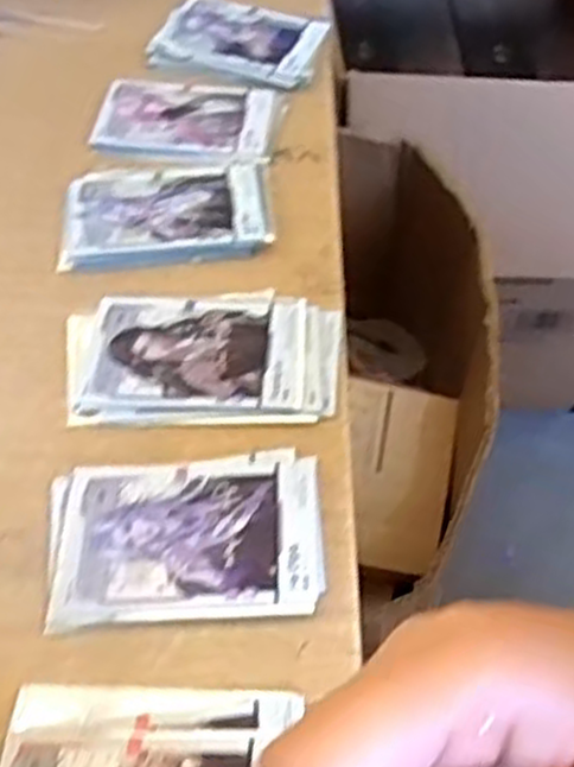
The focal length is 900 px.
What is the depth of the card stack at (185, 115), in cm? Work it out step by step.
Edges: (97, 114), (275, 128)
True size ~ 10.7 cm
Size in pixels = sqrt((275 - 97)**2 + (128 - 114)**2) = 179 px
Distance = focal length * true size / size in pixels = 900 * 10.7 / 179 = 53.8 cm
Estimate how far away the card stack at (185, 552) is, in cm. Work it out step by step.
Edges: (51, 550), (321, 530)
True size ~ 11.0 cm
Size in pixels = sqrt((321 - 51)**2 + (550 - 530)**2) = 271 px
Distance = focal length * true size / size in pixels = 900 * 11.0 / 271 = 36.5 cm
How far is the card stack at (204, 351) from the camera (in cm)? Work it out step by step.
Edges: (66, 359), (341, 358)
True size ~ 13.0 cm
Size in pixels = sqrt((341 - 66)**2 + (359 - 358)**2) = 275 px
Distance = focal length * true size / size in pixels = 900 * 13.0 / 275 = 42.5 cm
